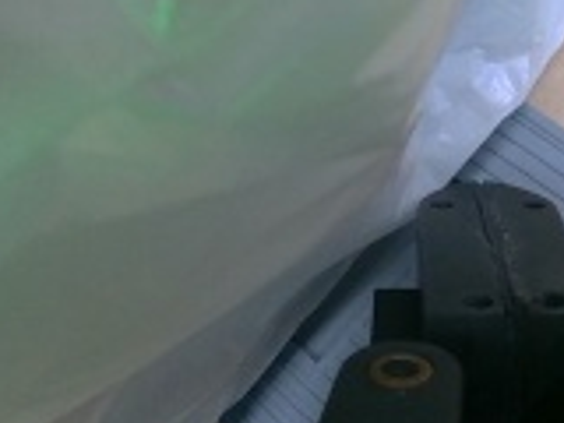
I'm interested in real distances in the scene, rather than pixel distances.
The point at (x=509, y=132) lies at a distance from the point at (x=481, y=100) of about 0.9 centimetres.
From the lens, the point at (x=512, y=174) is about 11.1 centimetres away.
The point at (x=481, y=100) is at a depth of 11.0 centimetres.
